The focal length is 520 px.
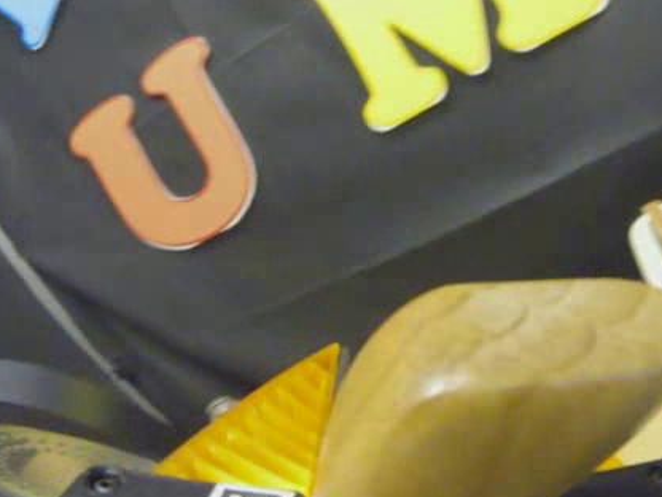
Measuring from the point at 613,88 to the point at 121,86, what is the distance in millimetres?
705

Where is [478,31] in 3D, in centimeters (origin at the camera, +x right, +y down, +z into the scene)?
(17.9, -29.6, 55.2)

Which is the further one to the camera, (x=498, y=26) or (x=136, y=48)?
(x=136, y=48)

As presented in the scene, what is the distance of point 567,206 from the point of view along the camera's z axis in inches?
23.46

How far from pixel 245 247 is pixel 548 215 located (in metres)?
0.432

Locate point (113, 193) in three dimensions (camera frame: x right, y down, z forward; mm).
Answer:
(-352, -86, 774)

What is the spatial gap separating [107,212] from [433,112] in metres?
0.556

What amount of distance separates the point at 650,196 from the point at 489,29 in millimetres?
318

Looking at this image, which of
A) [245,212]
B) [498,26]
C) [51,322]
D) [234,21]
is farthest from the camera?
[51,322]

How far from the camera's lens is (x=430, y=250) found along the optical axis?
2.217ft

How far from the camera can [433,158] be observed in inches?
24.96

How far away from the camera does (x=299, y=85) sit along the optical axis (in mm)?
650

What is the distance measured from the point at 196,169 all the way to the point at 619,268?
61.9cm

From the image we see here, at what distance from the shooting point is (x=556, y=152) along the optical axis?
0.575 meters

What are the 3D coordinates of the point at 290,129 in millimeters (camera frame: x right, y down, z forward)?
(-57, -181, 677)

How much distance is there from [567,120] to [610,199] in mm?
129

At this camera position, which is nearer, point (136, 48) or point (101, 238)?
point (136, 48)

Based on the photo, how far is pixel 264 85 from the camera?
26.12 inches

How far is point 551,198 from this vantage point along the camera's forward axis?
59.7 centimetres

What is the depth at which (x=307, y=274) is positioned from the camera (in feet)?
2.456

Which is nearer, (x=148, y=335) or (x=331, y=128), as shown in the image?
(x=331, y=128)

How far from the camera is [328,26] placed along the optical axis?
60.7 centimetres

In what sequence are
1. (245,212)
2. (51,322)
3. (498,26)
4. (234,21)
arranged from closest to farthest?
(498,26) < (234,21) < (245,212) < (51,322)
